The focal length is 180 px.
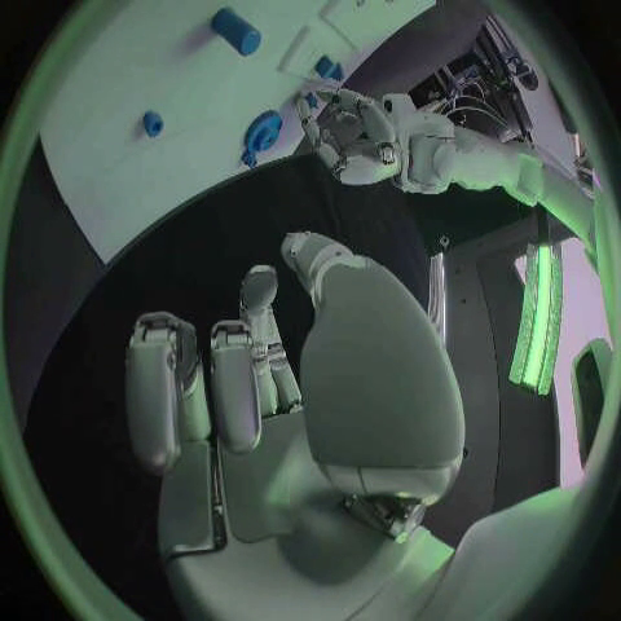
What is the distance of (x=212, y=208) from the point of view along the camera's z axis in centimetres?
22.8

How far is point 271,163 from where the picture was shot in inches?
11.95

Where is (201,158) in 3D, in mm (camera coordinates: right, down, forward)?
(-124, -143, 153)

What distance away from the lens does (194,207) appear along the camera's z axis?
0.207 m

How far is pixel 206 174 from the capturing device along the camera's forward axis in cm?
18.5

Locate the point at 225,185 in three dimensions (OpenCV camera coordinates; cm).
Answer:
(-13.1, -16.2, 23.9)

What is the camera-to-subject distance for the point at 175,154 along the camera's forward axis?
117 mm

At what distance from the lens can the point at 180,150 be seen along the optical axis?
11.9 cm

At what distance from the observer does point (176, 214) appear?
0.188 m

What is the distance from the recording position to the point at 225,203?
242mm

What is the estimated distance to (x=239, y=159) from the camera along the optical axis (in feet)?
0.719

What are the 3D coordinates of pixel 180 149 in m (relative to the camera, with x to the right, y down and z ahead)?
(-0.126, -0.129, 0.118)
